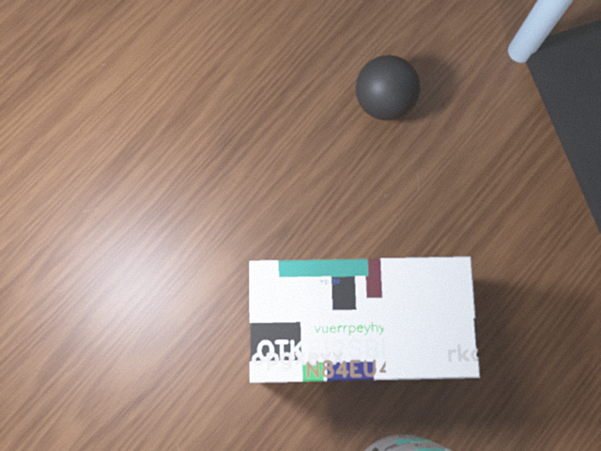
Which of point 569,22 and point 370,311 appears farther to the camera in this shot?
point 569,22

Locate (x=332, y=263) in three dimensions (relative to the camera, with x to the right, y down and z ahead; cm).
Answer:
(1.8, 2.1, 37.9)

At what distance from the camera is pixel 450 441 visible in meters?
0.429

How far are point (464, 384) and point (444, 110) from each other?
185mm

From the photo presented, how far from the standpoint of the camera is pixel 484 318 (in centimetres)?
44.6

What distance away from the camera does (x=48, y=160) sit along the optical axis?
0.468 metres

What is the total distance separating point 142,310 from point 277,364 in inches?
4.77

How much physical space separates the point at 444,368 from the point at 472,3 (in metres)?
0.273

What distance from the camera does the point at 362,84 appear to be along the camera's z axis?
445 mm

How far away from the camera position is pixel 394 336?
0.371 meters

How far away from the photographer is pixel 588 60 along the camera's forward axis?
47.3 centimetres

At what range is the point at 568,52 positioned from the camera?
0.474 metres

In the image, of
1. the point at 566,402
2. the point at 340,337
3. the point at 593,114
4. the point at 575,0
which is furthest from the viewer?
the point at 575,0

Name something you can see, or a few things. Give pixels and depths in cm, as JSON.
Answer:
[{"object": "ball", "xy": [388, 87], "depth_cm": 43.7}]

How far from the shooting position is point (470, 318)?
14.70 inches

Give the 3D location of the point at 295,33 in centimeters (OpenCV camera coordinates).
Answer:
(-0.4, -13.7, 49.0)

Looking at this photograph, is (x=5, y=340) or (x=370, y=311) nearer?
(x=370, y=311)

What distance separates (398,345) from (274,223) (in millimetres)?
131
